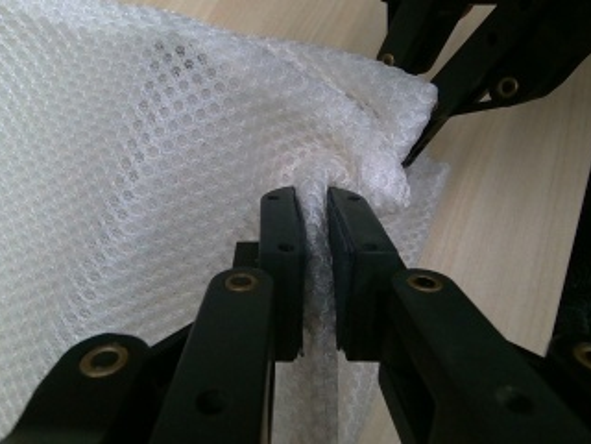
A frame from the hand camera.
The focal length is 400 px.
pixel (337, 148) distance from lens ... 4.2 inches.
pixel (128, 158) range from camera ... 4.8 inches.
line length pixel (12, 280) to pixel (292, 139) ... 4.2 inches.
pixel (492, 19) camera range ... 4.1 inches.
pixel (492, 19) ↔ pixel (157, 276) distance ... 4.7 inches.
